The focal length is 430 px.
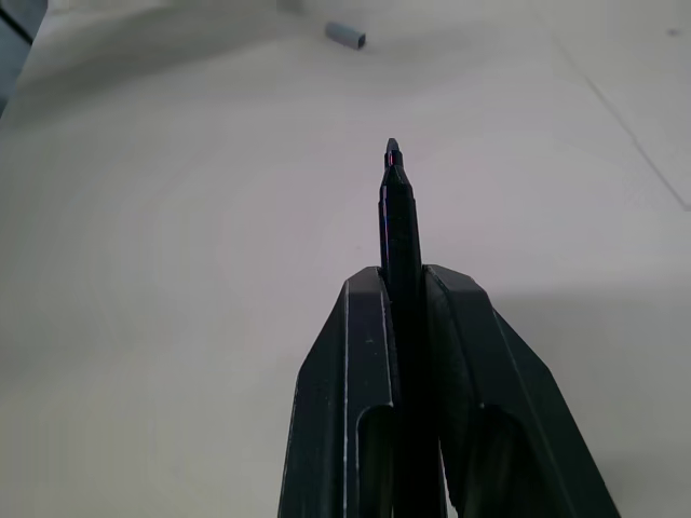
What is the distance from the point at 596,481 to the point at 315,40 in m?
0.324

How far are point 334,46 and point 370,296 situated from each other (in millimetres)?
281

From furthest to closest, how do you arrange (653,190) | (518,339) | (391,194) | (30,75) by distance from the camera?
(30,75) > (653,190) > (391,194) > (518,339)

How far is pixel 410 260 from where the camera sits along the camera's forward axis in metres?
0.090

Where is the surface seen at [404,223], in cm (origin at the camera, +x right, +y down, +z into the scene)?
(1.4, -0.8, 9.3)

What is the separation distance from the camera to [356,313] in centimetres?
7.1

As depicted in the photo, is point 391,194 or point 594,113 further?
point 594,113

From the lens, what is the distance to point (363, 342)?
0.065 meters

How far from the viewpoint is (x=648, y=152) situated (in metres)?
0.239

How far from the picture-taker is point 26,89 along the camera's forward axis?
31.8cm

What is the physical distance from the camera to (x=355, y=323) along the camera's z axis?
0.069 meters

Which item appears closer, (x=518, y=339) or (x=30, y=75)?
(x=518, y=339)

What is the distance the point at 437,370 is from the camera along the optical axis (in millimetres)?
73

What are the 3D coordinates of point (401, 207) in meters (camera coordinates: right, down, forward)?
(0.014, -0.011, 0.095)

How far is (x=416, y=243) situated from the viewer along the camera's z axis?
0.092m

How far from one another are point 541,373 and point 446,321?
0.016 meters

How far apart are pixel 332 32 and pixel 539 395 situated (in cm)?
31.6

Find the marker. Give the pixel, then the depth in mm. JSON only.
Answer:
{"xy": [401, 217], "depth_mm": 94}
